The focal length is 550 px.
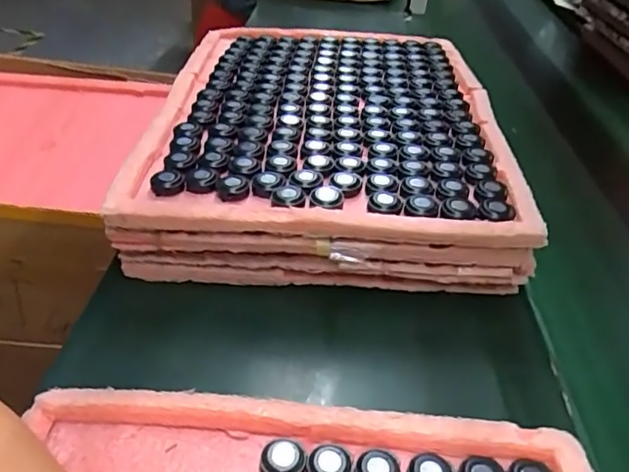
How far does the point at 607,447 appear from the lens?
1.583ft

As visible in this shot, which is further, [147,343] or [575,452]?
[147,343]

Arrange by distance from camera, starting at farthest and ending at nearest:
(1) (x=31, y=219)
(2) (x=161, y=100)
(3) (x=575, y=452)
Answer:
(2) (x=161, y=100), (1) (x=31, y=219), (3) (x=575, y=452)

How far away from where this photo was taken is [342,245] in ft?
1.54

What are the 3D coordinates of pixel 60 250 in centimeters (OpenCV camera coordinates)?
(-32.4, 1.8, 69.9)

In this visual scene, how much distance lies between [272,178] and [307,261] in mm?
82

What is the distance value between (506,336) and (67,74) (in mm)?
897

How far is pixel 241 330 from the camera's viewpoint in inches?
20.08

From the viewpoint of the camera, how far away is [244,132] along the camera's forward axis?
1.858 ft

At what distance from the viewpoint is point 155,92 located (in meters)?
0.96

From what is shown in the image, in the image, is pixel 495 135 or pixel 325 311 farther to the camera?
pixel 495 135

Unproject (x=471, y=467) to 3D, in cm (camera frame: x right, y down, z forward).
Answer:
(10.2, 15.0, 36.0)

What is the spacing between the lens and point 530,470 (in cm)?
35.8

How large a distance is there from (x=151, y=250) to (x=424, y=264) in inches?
9.59

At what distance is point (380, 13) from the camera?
4.811 ft

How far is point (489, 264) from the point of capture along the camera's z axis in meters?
0.49

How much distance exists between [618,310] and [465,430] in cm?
34.1

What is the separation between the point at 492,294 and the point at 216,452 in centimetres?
29.1

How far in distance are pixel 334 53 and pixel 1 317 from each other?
1.954 feet

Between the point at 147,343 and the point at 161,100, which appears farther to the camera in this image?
the point at 161,100

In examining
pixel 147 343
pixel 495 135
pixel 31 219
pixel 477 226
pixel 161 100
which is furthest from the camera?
pixel 161 100

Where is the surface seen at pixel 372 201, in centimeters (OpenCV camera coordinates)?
(5.0, -3.0, 47.4)

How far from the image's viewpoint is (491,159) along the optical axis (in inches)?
21.33
